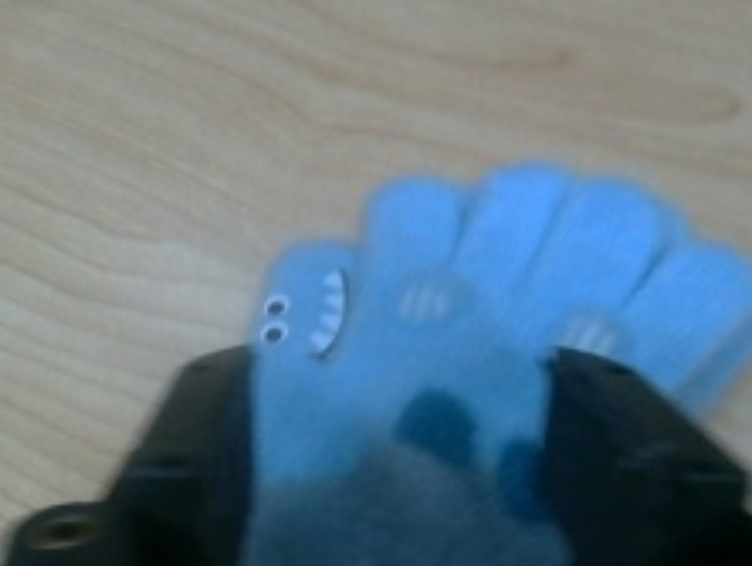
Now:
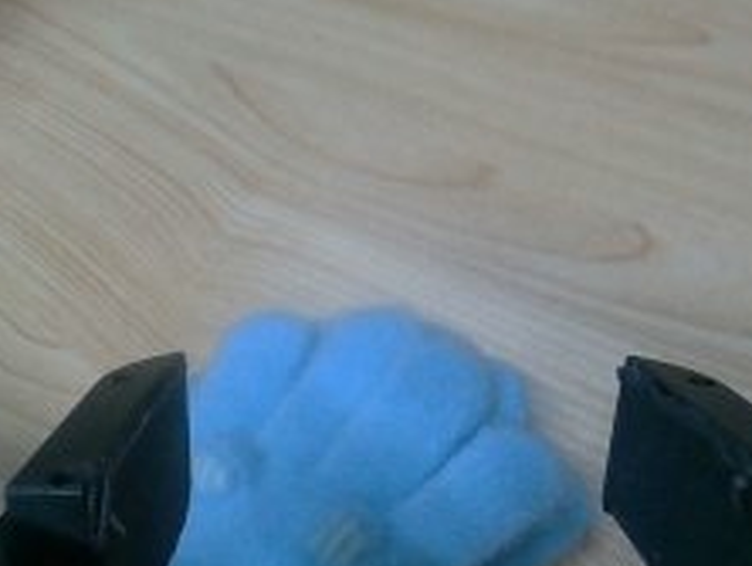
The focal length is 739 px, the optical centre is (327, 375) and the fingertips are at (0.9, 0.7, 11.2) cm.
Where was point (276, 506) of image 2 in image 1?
[502, 324]
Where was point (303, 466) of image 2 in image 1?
[514, 288]
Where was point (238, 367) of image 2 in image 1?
[403, 220]
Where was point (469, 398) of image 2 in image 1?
[653, 220]
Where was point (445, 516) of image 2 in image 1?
[673, 312]
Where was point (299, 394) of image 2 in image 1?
[479, 234]
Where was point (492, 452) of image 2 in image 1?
[693, 262]
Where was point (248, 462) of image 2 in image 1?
[461, 291]
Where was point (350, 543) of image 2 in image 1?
[600, 343]
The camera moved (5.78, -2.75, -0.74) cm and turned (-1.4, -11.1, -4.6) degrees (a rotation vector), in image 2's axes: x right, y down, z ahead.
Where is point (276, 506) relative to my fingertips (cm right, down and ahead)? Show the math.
Same point in image 1: (502, 324)
Lens distortion: small
Corrected for the turn = (502, 324) rotated by (1.4, 11.1, 4.6) degrees = (668, 323)
Shift in x = 668 - 276 = 392 px
Pixels from centre = 668 - 327 = 341 px
Depth = (focal length * move right - pixels from centre * move ahead) / shift = (739 * 5.78 - 341 * (-0.74)) / 392 = (4271.42 - (-252.34)) / 392 = 4523.76 / 392 = 11.5 cm
Right of the camera = (x - centre x) * depth / focal length = (276 - 327) * 11.5 / 739 = -0.8 cm
Down from the camera = (y - centre y) * depth / focal length = (506 - 375) * 11.5 / 739 = 2.0 cm
From the fingertips = (right, down, depth) - fingertips = (-0.8, 2.0, 11.5) - (0.9, 0.7, 11.2) = (-1.7, 1.3, 0.3) cm
Between the fingers? maybe
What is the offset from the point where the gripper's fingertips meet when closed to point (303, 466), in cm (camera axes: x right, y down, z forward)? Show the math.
Same point in image 1: (514, 288)
Lens distortion: small
Corrected for the turn = (514, 288) rotated by (1.4, 11.1, 4.6) degrees = (685, 285)
Shift in x = 685 - 303 = 382 px
Pixels from centre = 685 - 327 = 358 px
Depth = (focal length * move right - pixels from centre * move ahead) / shift = (739 * 5.78 - 358 * (-0.74)) / 382 = (4271.42 - (-264.92)) / 382 = 4536.34 / 382 = 11.9 cm
Right of the camera = (x - centre x) * depth / focal length = (303 - 327) * 11.9 / 739 = -0.4 cm
Down from the camera = (y - centre y) * depth / focal length = (466 - 375) * 11.9 / 739 = 1.5 cm
From the fingertips = (right, down, depth) - fingertips = (-0.4, 1.5, 11.9) - (0.9, 0.7, 11.2) = (-1.3, 0.8, 0.7) cm
Between the fingers? yes
